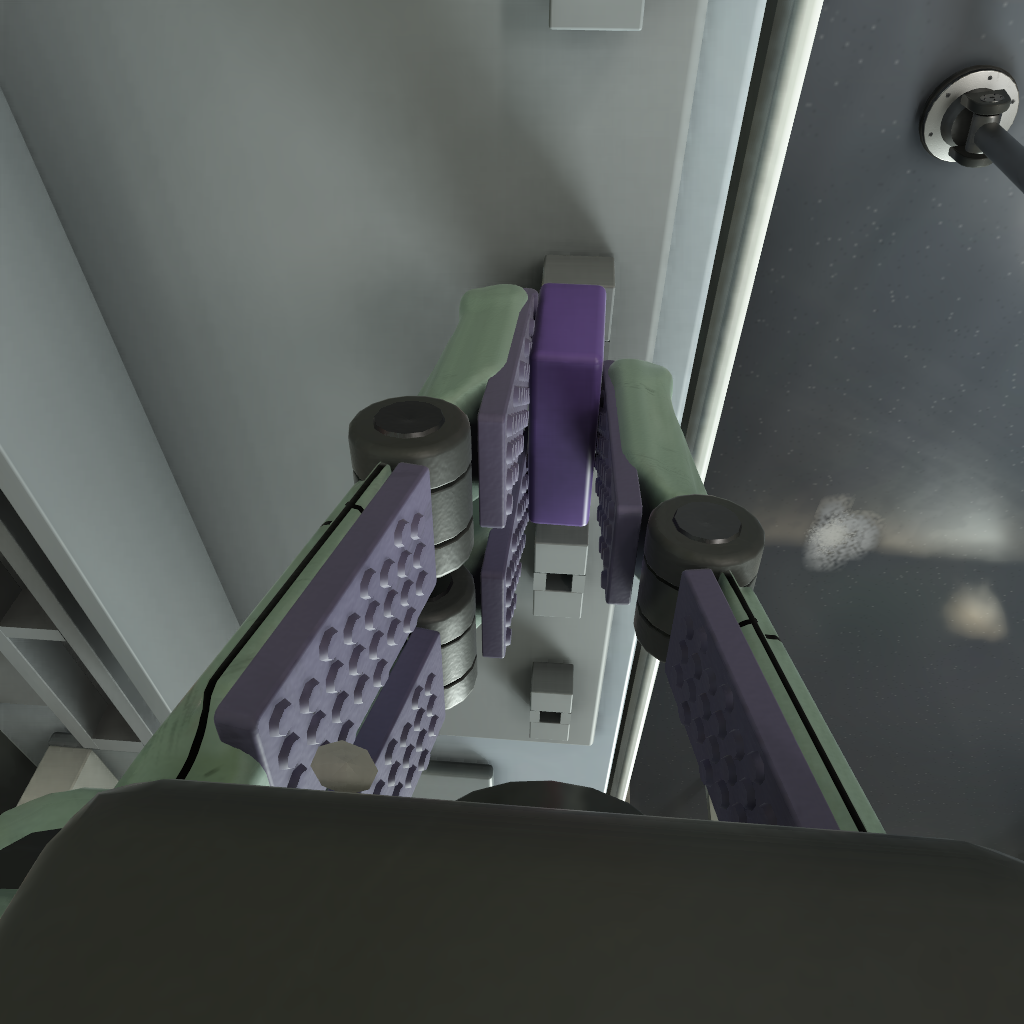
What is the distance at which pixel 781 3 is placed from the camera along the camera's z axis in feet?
0.440

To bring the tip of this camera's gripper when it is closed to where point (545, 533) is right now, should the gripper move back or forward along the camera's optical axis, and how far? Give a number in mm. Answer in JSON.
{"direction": "forward", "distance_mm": 68}

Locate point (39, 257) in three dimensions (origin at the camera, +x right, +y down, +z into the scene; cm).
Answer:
(-9.4, -5.1, 15.0)

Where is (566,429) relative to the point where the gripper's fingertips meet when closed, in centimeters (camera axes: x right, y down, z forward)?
(0.1, -0.3, -0.1)

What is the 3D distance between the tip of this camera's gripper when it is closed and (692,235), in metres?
0.057

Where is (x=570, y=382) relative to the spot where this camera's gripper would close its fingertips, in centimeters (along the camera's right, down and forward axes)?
(0.1, -1.0, -0.8)

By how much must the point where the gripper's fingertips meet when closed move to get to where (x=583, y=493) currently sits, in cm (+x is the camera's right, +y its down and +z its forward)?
(0.4, 0.8, 0.9)

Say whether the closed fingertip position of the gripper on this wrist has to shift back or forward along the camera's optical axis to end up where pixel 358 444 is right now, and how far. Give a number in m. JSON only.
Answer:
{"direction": "back", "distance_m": 0.044}

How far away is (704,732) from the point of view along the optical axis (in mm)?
86

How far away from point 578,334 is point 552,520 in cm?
3.9

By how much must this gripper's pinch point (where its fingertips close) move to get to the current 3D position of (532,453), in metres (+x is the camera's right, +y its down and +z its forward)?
(-0.005, 0.001, 0.004)

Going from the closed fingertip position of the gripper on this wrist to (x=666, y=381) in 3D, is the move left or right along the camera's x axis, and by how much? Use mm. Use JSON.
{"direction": "right", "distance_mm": 18}

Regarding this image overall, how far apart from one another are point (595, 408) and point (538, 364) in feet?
0.042

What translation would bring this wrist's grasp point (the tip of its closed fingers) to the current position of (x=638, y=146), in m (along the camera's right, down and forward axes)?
(0.014, -0.055, 0.005)

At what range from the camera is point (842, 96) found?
0.846 metres

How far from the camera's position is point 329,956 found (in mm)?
19

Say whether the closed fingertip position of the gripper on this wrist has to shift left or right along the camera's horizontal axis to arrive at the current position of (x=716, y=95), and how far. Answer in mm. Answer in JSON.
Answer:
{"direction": "right", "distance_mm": 28}

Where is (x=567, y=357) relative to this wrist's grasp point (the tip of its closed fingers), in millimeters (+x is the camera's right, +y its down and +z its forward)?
(0, -13, -11)

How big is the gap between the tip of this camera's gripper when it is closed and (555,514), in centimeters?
1.9
